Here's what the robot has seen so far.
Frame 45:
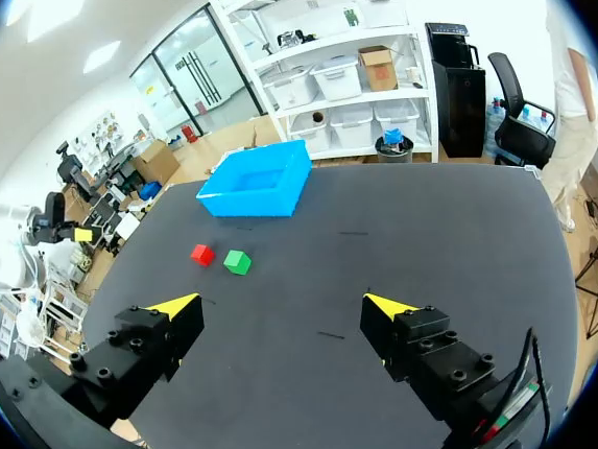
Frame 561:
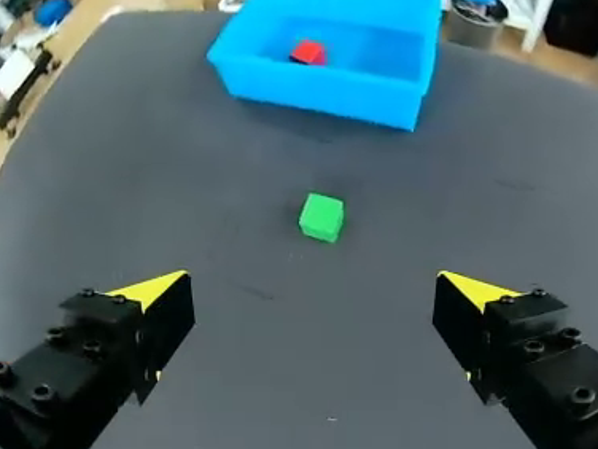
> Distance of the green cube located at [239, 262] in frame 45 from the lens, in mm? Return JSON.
{"value_mm": 348}
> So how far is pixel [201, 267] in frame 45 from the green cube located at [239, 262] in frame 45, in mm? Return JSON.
{"value_mm": 120}
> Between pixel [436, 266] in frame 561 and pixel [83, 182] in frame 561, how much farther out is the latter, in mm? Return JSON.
{"value_mm": 100}
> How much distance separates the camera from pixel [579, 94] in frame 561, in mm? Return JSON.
{"value_mm": 287}
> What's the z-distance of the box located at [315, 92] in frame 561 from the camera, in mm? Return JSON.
{"value_mm": 310}
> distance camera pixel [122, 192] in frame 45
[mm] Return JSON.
{"value_mm": 2963}
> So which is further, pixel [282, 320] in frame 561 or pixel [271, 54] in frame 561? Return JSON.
{"value": "pixel [271, 54] in frame 561"}
